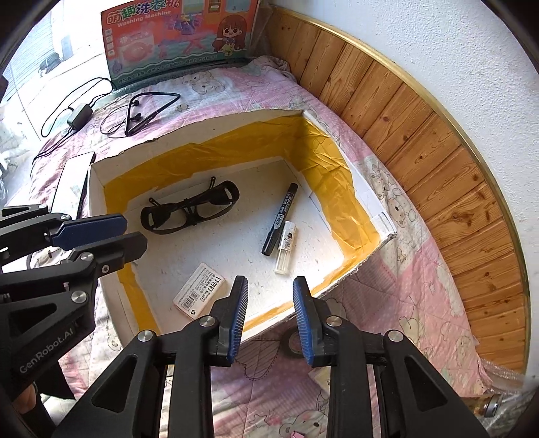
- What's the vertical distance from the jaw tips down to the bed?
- 150 mm
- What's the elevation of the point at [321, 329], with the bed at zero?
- 201 mm
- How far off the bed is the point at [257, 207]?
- 0 mm
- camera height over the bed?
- 280 mm
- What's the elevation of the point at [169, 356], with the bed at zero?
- 199 mm
